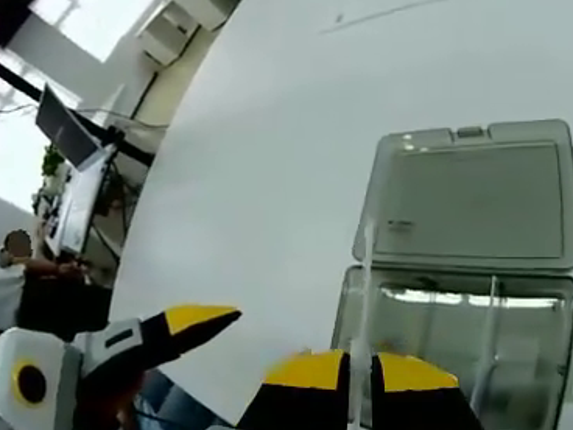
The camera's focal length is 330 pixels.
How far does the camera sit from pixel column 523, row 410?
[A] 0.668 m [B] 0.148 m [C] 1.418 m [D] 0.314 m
B
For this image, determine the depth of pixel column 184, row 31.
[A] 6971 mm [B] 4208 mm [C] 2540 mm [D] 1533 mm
B
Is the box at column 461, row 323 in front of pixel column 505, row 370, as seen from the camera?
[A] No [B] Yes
A
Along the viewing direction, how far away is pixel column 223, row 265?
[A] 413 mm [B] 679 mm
A
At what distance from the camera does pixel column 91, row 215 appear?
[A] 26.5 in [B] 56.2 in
A
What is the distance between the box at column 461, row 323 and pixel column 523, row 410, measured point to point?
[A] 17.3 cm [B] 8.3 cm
B
